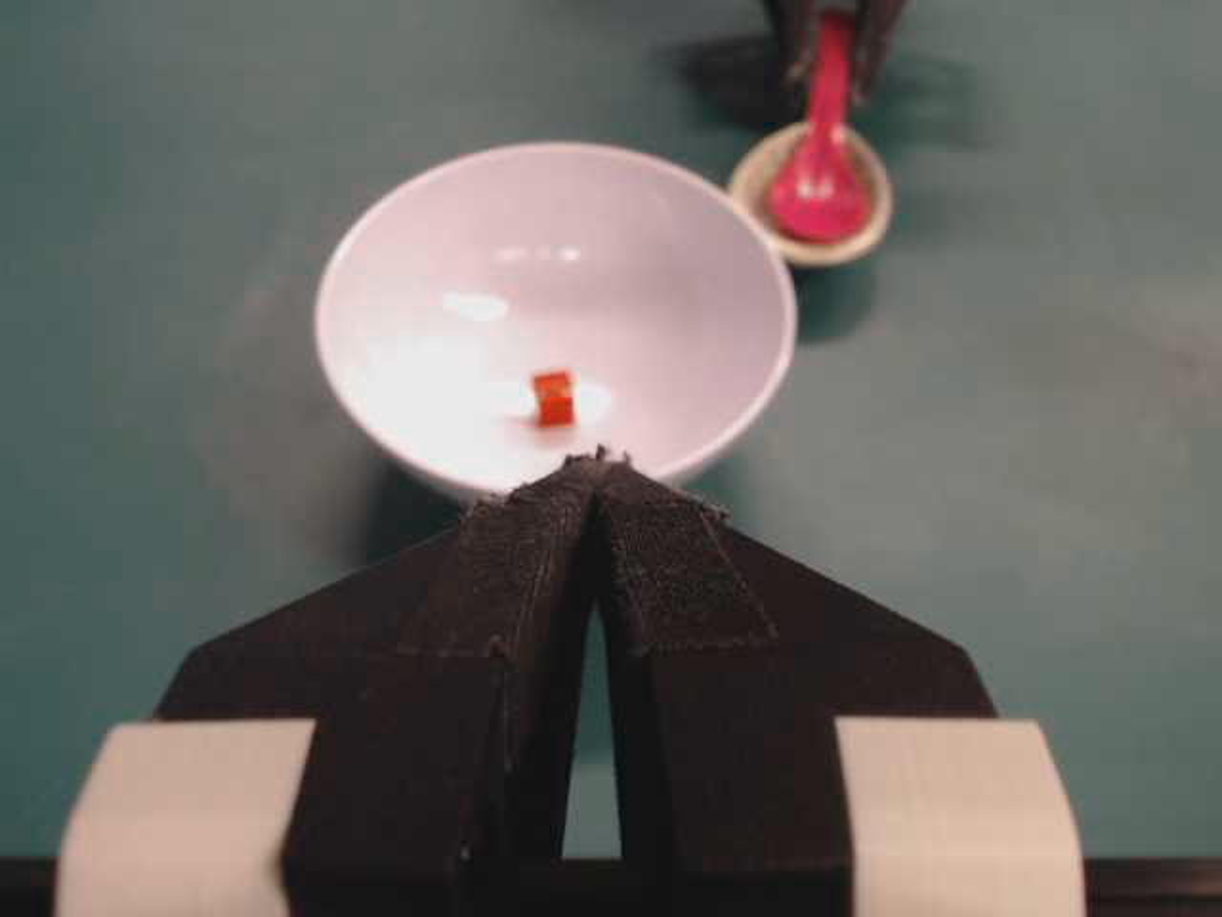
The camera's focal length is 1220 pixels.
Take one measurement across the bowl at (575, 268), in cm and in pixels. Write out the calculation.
Physical span: about 13.0 cm
Edges: (316, 333), (794, 297)
Span in pixels = sqrt((794 - 316)^2 + (333 - 297)^2) = 479 px
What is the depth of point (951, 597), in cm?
34.4
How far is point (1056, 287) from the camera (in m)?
0.41
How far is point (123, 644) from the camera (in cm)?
33.1
